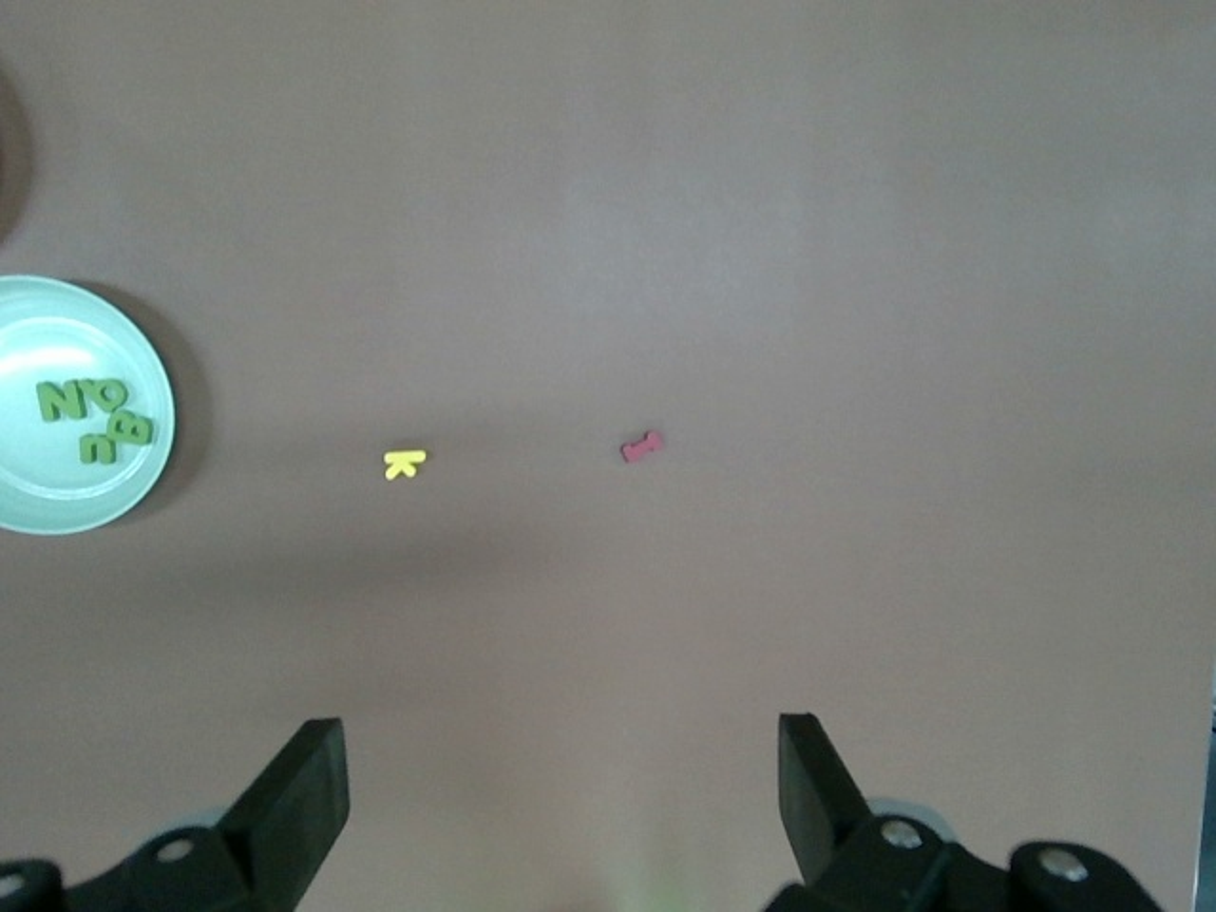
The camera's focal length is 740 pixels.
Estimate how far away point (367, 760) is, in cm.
66.1
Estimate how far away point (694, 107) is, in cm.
58.6
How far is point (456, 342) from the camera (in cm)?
60.2
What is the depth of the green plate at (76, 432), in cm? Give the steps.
True span ≈ 18.5 cm
Edges: (88, 291), (88, 529)
Apparent span = 529 - 291 = 238 px
Distance from the camera = focal length × true span / apparent span = 740 × 18.5 / 238 = 57.5 cm
